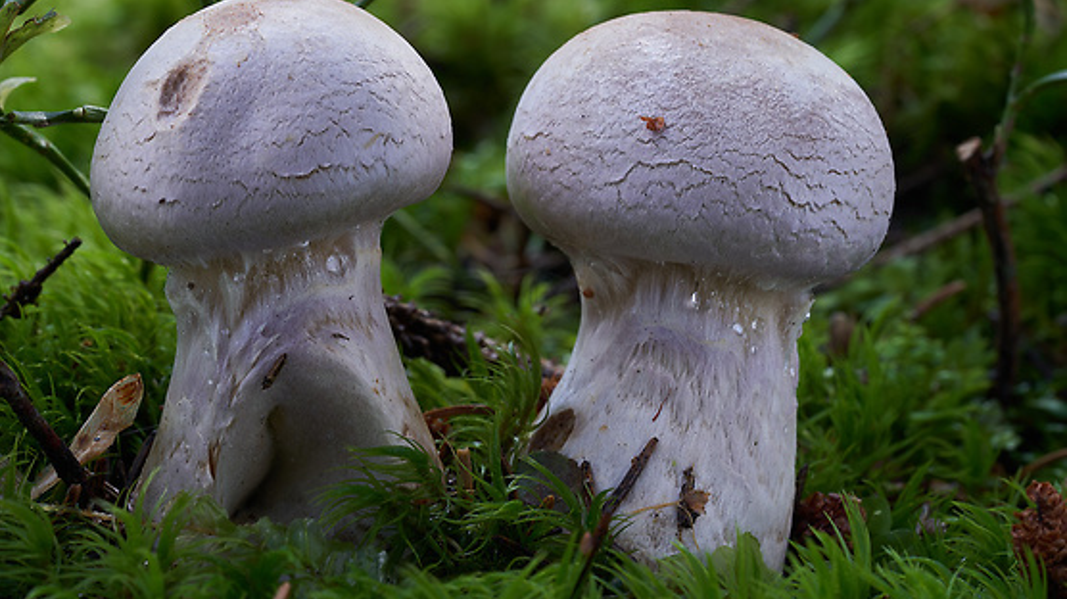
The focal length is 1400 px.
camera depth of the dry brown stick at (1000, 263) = 289 mm
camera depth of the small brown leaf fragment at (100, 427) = 219 mm
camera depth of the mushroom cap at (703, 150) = 201 mm
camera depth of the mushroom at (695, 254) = 205 mm
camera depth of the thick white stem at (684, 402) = 214 mm
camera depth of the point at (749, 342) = 219 mm
